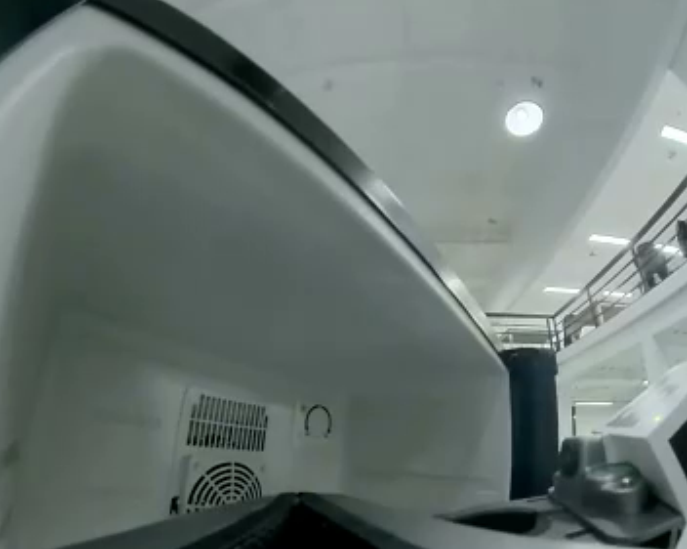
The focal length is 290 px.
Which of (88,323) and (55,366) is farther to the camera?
(88,323)

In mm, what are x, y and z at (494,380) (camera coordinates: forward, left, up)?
(287, -164, -104)

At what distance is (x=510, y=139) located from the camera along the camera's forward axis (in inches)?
192.30

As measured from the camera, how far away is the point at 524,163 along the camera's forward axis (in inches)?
204.04

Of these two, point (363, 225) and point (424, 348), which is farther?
point (424, 348)

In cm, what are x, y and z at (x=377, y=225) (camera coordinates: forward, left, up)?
(11.9, -1.3, 1.9)

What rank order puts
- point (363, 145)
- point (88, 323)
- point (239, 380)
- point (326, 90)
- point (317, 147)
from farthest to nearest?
point (363, 145)
point (326, 90)
point (239, 380)
point (88, 323)
point (317, 147)

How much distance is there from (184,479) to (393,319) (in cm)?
21.6

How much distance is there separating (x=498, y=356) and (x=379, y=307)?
16.7cm

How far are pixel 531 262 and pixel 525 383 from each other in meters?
8.480

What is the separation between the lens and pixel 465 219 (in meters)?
6.547

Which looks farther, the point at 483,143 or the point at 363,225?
the point at 483,143

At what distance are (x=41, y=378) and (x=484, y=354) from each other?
348mm

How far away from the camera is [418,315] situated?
17.7 centimetres

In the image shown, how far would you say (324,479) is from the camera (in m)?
0.302

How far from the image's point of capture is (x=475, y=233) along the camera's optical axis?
22.449ft

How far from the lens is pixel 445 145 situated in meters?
5.215

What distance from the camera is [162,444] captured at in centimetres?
18.5

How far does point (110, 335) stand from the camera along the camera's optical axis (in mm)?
184

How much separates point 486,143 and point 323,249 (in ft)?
19.690

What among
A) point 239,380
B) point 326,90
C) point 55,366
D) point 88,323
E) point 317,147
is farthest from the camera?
point 326,90

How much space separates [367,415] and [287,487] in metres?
0.140

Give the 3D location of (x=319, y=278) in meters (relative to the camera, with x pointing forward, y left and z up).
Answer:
(0.144, 0.012, -0.002)
